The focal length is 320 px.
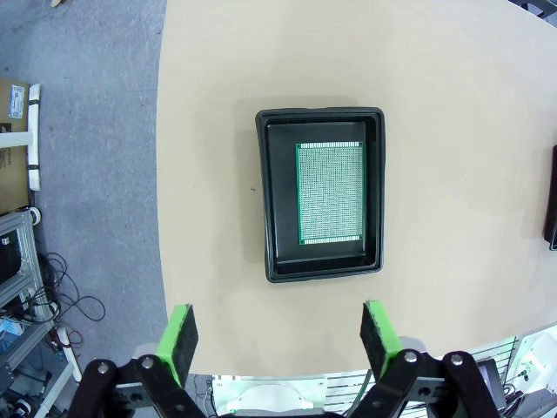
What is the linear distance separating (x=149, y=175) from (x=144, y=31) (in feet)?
1.928

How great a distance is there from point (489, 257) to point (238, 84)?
43.3cm

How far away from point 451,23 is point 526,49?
16.3 centimetres

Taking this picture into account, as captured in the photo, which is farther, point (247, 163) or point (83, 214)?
point (83, 214)

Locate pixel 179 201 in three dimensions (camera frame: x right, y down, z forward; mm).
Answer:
(-114, -13, 350)

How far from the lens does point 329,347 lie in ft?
1.362

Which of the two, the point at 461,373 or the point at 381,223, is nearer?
the point at 461,373

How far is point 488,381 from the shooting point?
59.0cm

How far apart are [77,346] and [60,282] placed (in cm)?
39.6

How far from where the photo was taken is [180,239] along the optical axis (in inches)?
14.20

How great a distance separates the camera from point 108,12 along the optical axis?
38.44 inches

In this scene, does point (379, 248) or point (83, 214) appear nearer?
point (379, 248)

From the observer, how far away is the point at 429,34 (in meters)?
0.324

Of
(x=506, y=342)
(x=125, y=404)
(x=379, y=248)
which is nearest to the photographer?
(x=125, y=404)

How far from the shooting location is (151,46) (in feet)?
3.408

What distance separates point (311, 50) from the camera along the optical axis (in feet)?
1.056

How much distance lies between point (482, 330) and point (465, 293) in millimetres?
110

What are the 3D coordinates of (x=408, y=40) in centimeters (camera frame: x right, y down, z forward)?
(16.1, -21.4, 32.5)

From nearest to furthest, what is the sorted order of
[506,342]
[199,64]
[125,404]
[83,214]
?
[125,404]
[199,64]
[506,342]
[83,214]

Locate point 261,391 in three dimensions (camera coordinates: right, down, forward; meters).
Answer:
(-0.035, 0.358, 0.562)

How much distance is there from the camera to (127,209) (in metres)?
1.195

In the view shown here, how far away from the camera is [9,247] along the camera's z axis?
0.960m

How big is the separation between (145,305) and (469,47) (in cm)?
145.7
